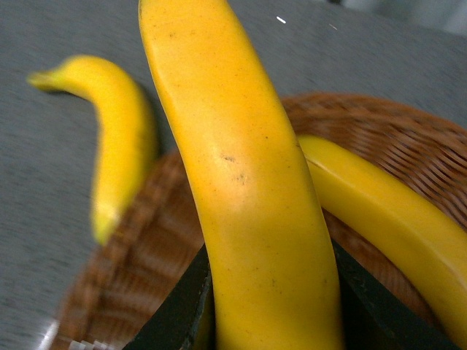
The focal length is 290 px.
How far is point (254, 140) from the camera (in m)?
0.075
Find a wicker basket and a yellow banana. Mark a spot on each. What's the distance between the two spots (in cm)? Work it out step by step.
Wicker basket: at (128, 276), depth ≈ 15.4 cm
Yellow banana: at (412, 232), depth ≈ 16.8 cm
Difference across the image ≈ 16.2 cm
Depth difference = 16.8 - 15.4 = 1.4 cm
Total distance = √(difference across the image² + depth difference²) = √(16.2² + 1.4²) = 16.3 cm
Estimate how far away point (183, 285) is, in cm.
7.4
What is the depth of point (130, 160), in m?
0.208
